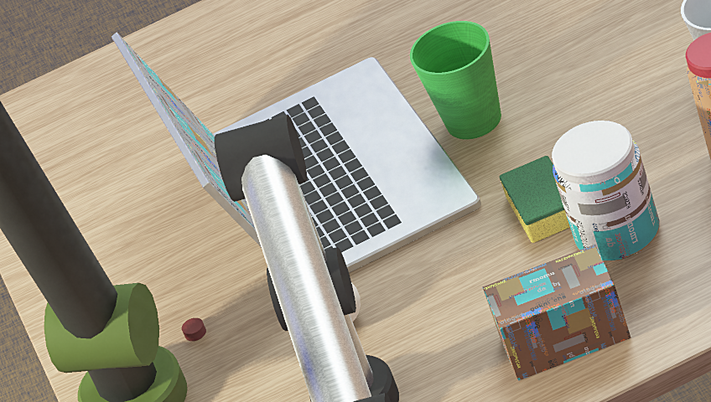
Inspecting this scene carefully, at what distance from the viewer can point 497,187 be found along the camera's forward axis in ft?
9.96

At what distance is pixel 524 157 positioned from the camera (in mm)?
3060

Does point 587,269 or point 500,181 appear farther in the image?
point 500,181

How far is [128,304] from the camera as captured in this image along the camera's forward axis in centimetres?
282.8

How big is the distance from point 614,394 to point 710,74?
1.130ft

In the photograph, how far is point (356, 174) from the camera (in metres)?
3.10

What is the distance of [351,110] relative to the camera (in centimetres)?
318.2

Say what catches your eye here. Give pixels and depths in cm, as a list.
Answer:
- sponge [536, 198]: 295.5 cm
- cap [194, 329]: 298.7 cm

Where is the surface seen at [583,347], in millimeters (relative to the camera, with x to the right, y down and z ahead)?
(224, 143, 2805)

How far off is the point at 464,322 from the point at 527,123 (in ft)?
0.98

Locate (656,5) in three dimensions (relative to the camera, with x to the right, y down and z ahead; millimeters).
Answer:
(336, -218, 3188)

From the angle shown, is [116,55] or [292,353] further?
[116,55]

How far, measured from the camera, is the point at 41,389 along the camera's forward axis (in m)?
4.01

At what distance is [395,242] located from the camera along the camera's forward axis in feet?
9.84

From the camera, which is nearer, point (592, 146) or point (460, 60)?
point (592, 146)

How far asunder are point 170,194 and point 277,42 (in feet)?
0.86

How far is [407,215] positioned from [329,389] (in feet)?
2.04

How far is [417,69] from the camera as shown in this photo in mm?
3052
